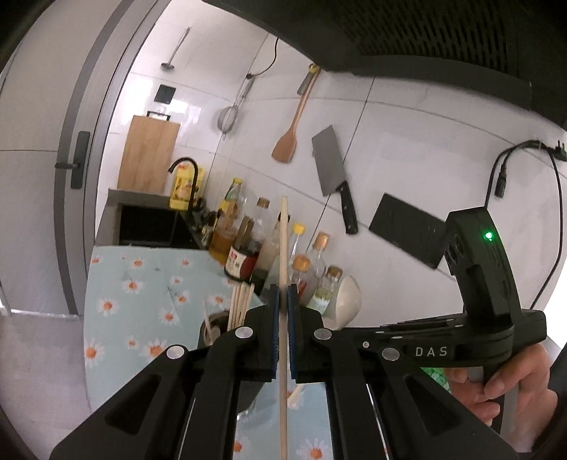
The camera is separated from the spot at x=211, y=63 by 31.4 in.
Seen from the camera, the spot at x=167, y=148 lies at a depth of 35.1 in.
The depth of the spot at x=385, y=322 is 16.1 in.
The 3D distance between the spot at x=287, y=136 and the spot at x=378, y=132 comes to 12.3 in.
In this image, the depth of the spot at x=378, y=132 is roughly 17.2 in.
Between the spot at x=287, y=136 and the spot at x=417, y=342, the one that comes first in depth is the spot at x=417, y=342.
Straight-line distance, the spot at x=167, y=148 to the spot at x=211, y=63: 19.6 in.
